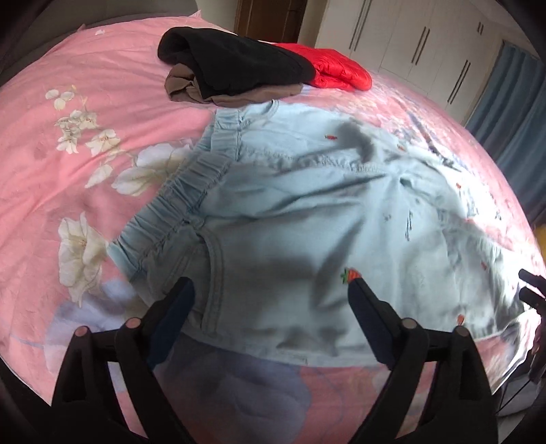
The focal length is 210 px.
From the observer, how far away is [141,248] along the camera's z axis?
0.120 meters

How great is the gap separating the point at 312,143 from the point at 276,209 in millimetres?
107

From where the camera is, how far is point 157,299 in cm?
10.8

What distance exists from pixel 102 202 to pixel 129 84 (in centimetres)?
25.3

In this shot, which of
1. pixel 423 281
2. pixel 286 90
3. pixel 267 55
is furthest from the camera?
pixel 286 90

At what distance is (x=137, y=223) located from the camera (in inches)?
5.00

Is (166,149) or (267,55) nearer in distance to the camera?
(166,149)

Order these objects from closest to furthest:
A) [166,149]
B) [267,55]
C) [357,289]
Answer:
[357,289], [166,149], [267,55]

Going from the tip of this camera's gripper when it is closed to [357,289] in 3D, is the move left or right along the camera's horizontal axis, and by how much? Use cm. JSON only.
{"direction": "right", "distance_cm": 4.2}

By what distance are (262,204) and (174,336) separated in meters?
0.115

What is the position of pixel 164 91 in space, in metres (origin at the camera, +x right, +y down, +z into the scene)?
(-0.205, -0.246, 0.296)

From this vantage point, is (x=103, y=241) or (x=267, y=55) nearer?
(x=103, y=241)

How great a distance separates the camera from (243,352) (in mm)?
105

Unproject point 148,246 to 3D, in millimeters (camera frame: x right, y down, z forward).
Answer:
(-85, 16, 124)

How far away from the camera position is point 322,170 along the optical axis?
192mm

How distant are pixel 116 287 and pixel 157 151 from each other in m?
0.152

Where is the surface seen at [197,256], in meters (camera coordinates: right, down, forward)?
(-0.051, 0.022, 0.132)

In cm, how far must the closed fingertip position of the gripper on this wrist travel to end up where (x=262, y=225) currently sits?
3.8

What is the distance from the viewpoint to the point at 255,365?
102 mm

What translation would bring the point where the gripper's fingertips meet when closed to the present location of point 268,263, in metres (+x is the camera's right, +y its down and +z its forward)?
(-0.003, -0.009, 0.001)

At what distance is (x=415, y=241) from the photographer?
17.0 cm

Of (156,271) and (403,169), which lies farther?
(403,169)

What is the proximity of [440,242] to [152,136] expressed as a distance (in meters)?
0.371

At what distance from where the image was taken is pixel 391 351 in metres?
0.058

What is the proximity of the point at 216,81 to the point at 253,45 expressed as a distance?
0.139m

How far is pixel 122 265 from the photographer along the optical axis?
112mm

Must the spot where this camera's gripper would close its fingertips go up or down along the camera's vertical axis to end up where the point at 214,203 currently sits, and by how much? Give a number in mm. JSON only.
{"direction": "up", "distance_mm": 50}
